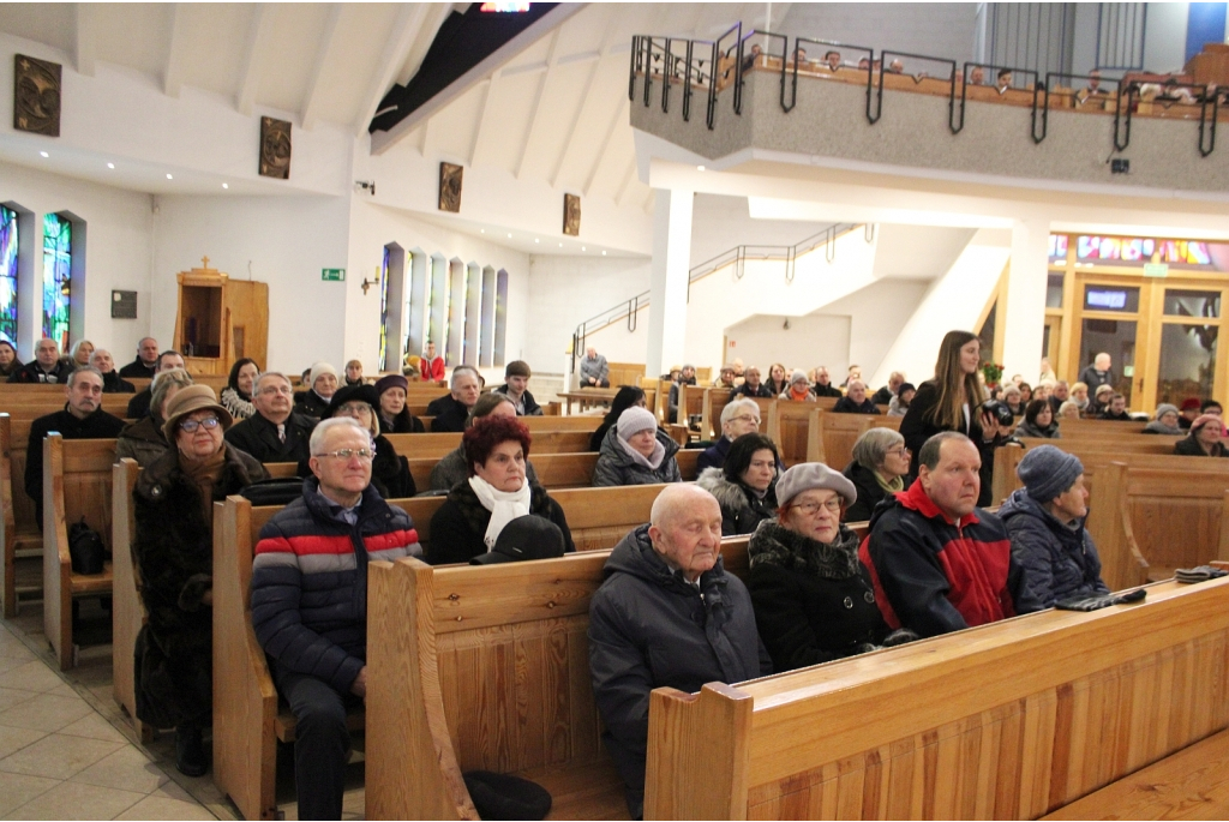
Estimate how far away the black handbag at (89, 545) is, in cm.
393.8
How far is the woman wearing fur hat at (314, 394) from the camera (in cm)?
574.2
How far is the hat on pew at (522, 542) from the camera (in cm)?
230.5
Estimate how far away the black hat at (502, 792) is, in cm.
199.3
